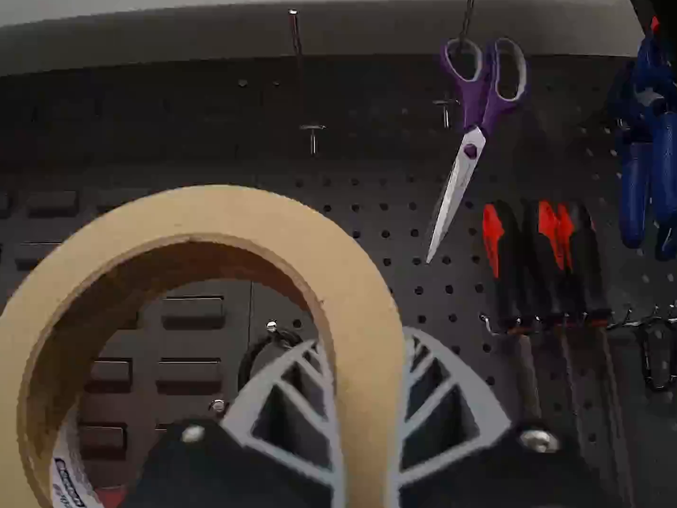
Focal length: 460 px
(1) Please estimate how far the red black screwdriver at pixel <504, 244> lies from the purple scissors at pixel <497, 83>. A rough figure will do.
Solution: 129 mm
